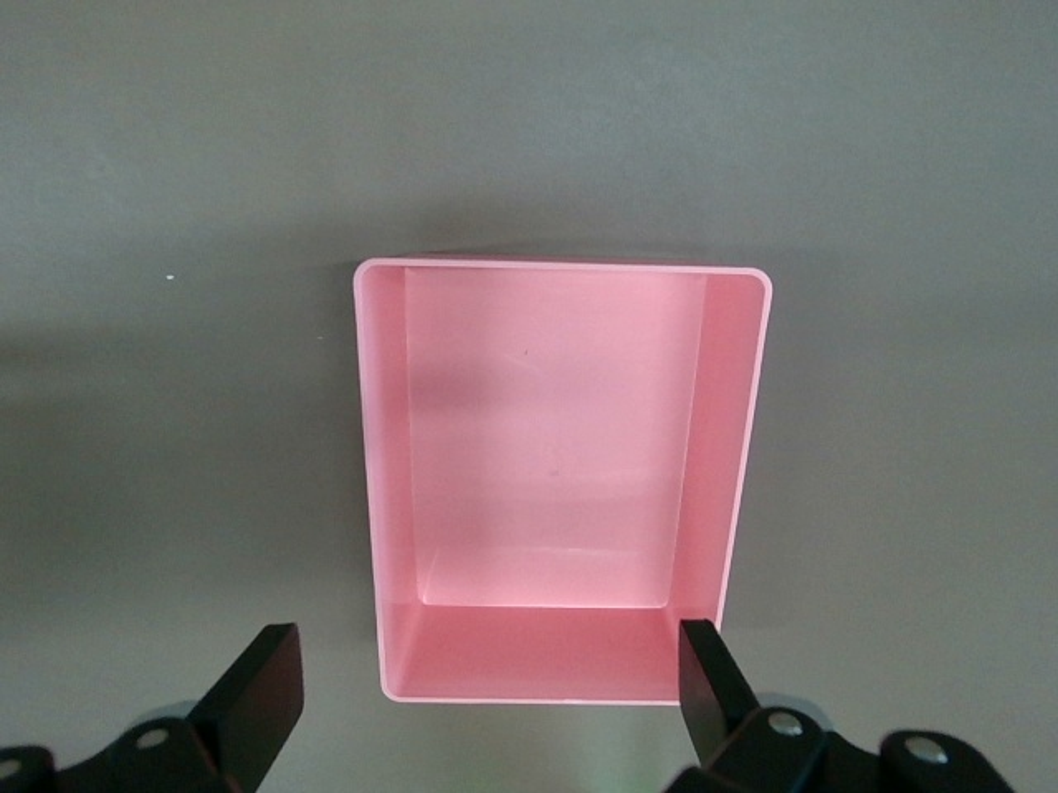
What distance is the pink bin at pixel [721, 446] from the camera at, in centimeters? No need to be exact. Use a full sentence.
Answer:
Relative to the camera, the pink bin at pixel [721, 446] sits at a depth of 43cm.
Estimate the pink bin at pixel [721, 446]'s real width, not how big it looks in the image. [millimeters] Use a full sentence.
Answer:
Edge to edge, the pink bin at pixel [721, 446] spans 241mm.
